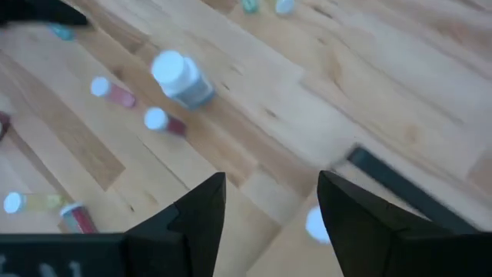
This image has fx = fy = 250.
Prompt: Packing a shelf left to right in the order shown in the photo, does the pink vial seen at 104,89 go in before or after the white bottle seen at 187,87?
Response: before

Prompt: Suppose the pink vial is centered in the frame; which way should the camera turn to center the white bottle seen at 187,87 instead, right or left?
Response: right

